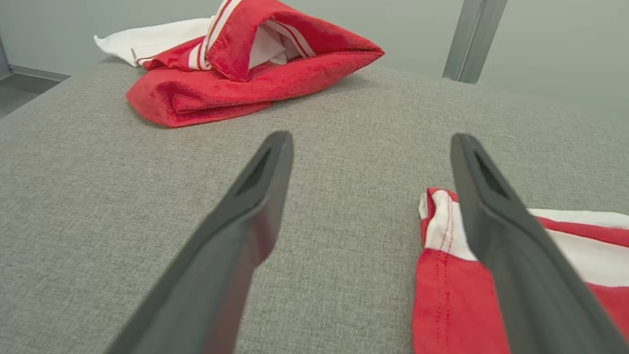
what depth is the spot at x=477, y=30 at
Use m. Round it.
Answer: 0.68
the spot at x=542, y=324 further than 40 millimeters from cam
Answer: Yep
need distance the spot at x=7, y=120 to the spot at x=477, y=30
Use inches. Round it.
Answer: 27
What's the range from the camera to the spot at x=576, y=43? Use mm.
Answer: 654
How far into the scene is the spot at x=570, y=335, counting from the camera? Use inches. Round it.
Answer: 2
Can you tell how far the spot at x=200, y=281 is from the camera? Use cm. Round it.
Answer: 7
